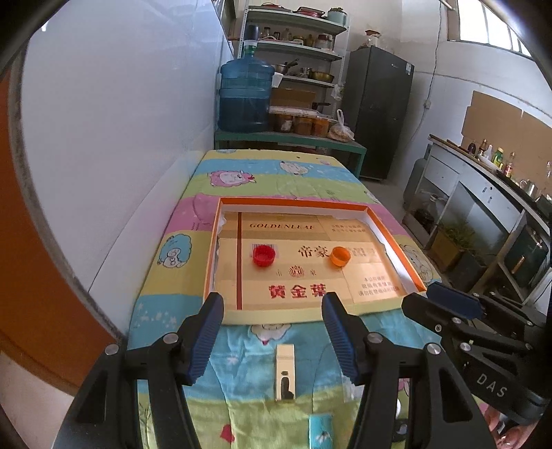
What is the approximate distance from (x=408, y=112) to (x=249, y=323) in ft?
8.501

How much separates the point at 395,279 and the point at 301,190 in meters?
0.301

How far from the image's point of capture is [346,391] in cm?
16.7

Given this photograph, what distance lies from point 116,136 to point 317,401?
0.350 m

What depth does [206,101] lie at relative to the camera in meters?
0.611

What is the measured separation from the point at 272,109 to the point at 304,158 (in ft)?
1.495

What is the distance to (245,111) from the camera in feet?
2.959

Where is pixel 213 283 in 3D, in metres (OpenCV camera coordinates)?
(-0.076, 0.053, 0.256)

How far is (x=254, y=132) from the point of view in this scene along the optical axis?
0.950 m

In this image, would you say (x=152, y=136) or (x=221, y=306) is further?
(x=152, y=136)

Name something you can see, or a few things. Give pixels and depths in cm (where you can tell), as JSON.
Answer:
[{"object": "shiny lighter", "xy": [285, 371], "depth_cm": 17.4}, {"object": "red bottle cap", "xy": [264, 256], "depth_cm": 30.0}, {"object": "orange bottle cap", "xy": [340, 256], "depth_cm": 31.6}, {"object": "blue water jug", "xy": [246, 97]}, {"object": "shallow orange-rimmed box tray", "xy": [297, 202], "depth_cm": 39.2}]

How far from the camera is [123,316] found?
19.4 centimetres

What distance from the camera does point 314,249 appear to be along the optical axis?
32.6 centimetres

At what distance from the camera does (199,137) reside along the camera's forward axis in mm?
597

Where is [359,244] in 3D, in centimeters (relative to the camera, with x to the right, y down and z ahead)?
(15.0, 0.6, 34.9)

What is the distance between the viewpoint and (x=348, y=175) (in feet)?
2.104

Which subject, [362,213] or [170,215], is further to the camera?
[362,213]
